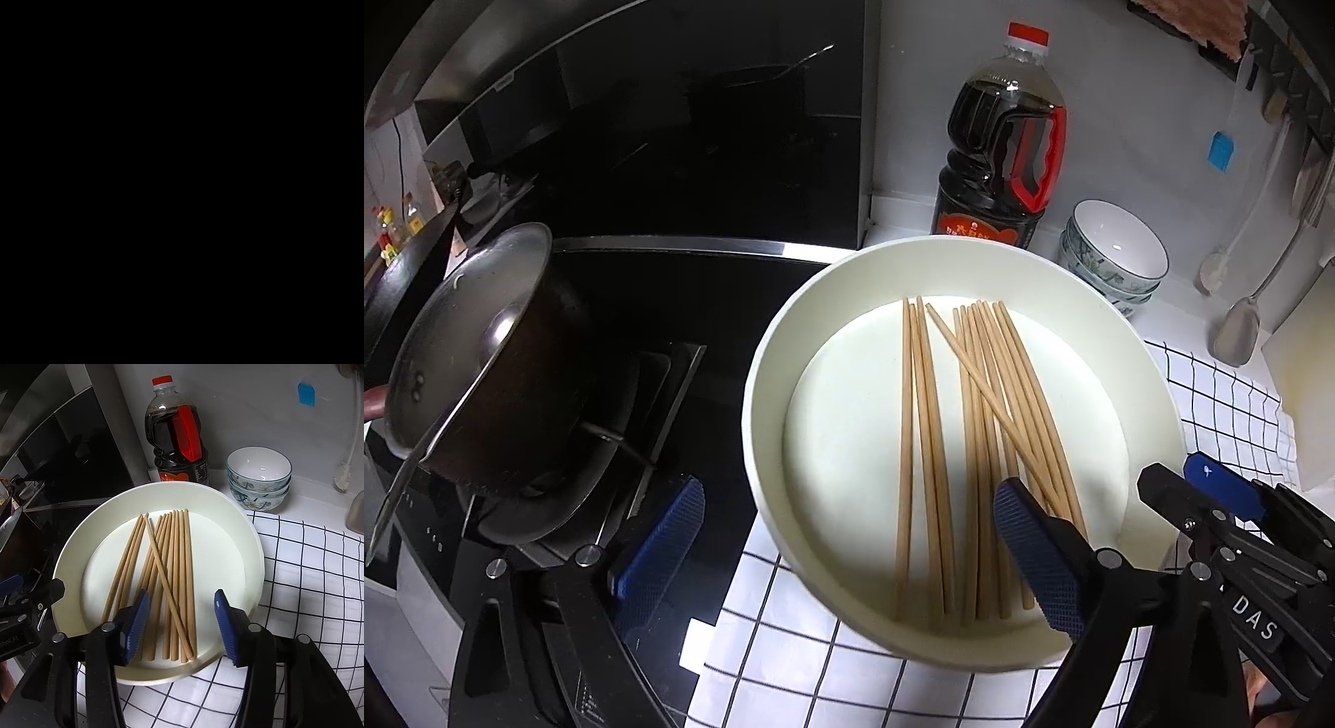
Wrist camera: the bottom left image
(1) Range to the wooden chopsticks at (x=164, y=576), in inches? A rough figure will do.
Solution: About 9 in.
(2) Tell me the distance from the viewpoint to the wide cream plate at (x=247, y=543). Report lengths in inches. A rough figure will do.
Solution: About 8 in.
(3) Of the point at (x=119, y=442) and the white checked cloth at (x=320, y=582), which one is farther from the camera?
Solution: The point at (x=119, y=442).
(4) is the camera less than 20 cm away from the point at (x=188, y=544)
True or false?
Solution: False.
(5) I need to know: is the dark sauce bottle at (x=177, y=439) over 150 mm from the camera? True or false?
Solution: True.
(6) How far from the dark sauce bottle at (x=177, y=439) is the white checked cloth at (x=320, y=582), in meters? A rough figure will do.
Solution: About 0.33 m.
